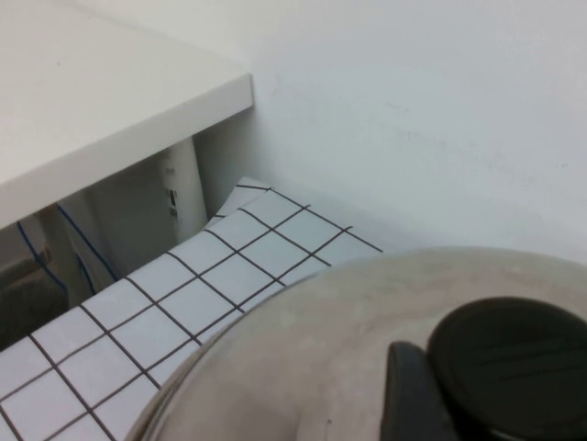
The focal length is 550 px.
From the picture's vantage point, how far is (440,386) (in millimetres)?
98

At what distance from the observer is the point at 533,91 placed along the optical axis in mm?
342

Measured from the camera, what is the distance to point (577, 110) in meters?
0.328

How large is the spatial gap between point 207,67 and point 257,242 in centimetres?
20.5

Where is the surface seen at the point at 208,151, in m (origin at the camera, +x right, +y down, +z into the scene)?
(-0.096, -0.094, 0.641)

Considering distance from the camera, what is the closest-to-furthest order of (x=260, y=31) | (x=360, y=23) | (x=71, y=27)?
1. (x=360, y=23)
2. (x=260, y=31)
3. (x=71, y=27)

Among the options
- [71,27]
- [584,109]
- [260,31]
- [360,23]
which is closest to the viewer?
[584,109]

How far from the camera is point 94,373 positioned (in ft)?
1.191

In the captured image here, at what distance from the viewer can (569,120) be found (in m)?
0.335

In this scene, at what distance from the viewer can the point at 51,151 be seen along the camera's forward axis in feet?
1.500

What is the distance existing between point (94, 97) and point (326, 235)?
255 millimetres

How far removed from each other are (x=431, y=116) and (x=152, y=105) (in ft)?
0.820

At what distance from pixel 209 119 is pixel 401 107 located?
0.636ft

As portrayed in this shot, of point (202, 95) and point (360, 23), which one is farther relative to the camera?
point (202, 95)

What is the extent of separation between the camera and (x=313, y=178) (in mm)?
536

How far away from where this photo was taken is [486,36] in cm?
34.4

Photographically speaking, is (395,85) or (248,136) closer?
(395,85)

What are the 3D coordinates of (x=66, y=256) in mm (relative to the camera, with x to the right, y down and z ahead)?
(-420, 45, 1044)

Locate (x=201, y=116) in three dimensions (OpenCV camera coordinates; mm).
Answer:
(-85, -109, 523)

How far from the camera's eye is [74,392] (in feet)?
1.157

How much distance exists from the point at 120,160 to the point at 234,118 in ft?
0.471

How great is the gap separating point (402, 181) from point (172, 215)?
10.86 inches
